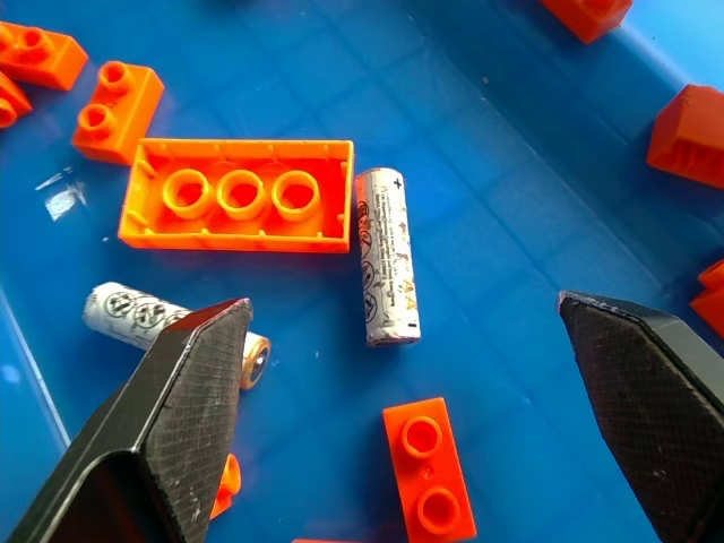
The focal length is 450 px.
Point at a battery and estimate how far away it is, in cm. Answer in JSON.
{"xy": [388, 279], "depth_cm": 11.4}
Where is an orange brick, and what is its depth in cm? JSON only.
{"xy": [428, 472], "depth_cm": 10.1}
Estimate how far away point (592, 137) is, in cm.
13.6
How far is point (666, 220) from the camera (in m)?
0.127
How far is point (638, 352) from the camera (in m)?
0.072
